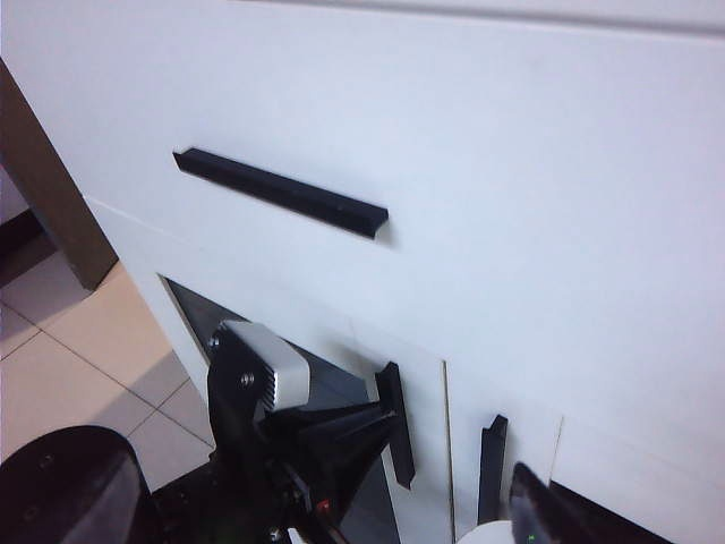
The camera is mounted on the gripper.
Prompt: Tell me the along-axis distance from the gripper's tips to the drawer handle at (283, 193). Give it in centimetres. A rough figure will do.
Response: Roughly 19 centimetres.

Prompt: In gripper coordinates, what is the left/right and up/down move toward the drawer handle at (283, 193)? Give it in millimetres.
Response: 39 millimetres to the left, 24 millimetres down.

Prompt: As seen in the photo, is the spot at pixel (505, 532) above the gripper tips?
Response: No.

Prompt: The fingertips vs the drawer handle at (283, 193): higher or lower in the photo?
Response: Lower.

